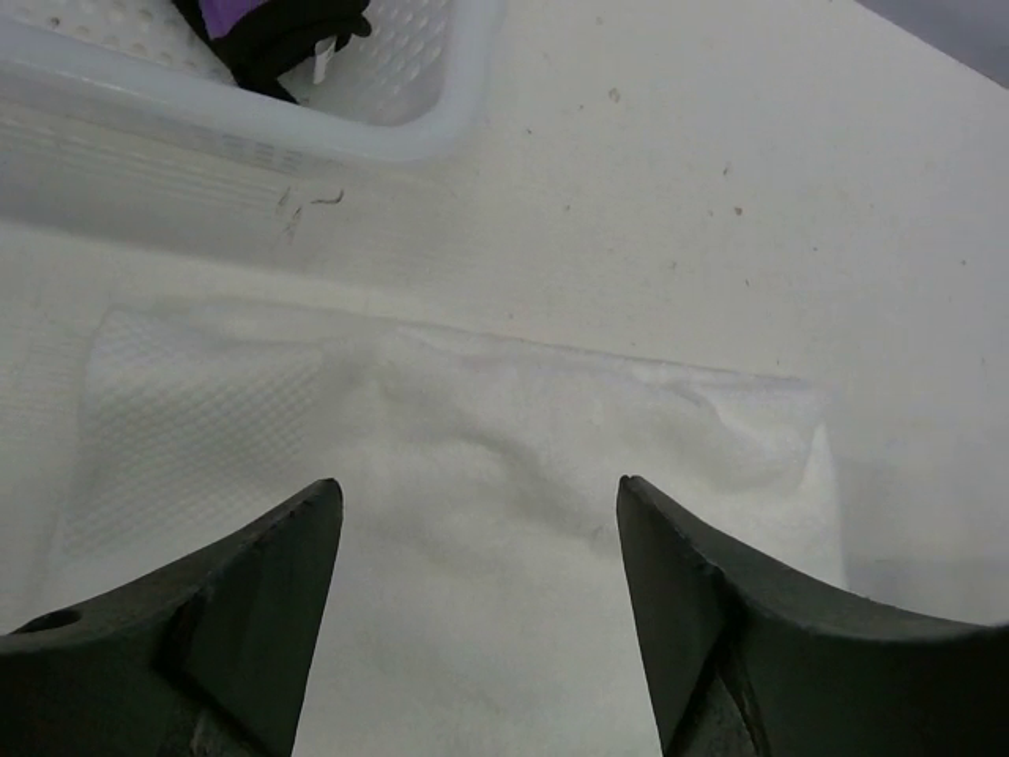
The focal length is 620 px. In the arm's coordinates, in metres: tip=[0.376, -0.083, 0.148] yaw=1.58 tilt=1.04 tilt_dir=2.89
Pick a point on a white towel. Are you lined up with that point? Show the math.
White towel: at (478, 637)
Spot straight below the gripper: (371, 478)
Offset right in the image ≈ 0.051 m
Offset up in the image ≈ -0.072 m
Image right, in the arm's axes = (cos(yaw), sin(yaw)) = (cos(1.58), sin(1.58)) = (-0.009, 1.000)
Image up, in the arm's axes = (-sin(yaw), cos(yaw)) = (-1.000, -0.009)
Move = offset right × image right + offset up × image up = 0.051 × (-0.009, 1.000) + (-0.072) × (-1.000, -0.009) = (0.072, 0.052) m
New position = tip + move = (0.376, -0.083) + (0.072, 0.052) = (0.448, -0.031) m
Length of the move = √(0.072² + 0.052²) = 0.089 m
Lined up (within 0.02 m)? 0.089 ≥ 0.02, so no
